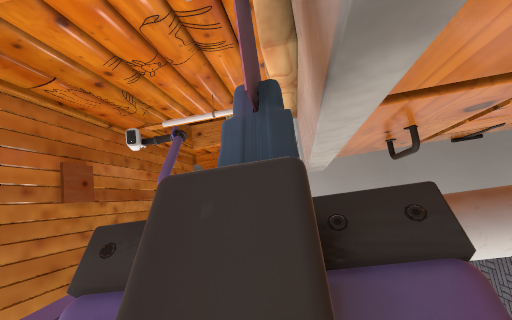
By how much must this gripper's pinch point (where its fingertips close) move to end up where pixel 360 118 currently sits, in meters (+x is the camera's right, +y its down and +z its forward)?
(0.074, 0.000, 0.054)

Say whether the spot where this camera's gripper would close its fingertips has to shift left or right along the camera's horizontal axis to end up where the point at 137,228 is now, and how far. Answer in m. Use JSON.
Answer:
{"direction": "left", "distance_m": 0.036}

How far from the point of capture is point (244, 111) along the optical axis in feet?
0.419

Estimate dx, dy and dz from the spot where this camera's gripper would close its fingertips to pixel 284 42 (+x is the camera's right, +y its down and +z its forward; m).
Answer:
(0.024, -0.077, 0.105)

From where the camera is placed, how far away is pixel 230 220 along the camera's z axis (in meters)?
0.048

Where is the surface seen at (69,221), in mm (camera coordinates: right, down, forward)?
(-1082, 357, 1642)

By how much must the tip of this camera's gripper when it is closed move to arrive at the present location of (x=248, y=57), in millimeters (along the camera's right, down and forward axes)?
(-6, -19, -19)

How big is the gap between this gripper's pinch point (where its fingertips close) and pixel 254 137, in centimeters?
4.7

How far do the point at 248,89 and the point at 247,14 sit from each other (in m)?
0.085

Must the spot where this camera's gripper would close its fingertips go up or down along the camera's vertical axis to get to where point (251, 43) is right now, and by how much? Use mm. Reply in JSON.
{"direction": "up", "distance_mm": 38}

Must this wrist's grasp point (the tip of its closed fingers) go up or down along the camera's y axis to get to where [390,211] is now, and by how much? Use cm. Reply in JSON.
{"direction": "down", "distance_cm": 4.3}

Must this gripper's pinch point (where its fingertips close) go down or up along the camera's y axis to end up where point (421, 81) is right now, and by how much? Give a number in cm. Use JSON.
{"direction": "up", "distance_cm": 2.7}

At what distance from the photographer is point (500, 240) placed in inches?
17.25

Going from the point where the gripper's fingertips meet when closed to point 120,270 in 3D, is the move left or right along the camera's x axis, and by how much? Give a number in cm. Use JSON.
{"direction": "left", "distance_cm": 3.7}

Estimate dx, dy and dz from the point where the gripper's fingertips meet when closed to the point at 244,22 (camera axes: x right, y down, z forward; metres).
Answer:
(-0.009, -0.040, -0.009)

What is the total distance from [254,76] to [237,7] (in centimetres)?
3.4

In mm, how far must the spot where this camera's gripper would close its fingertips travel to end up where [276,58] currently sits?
155

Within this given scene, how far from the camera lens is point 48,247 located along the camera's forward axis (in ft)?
4.866

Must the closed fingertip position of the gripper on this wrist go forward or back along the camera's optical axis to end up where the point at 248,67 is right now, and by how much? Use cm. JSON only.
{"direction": "back", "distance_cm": 2.6}

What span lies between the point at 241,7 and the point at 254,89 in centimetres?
4.4
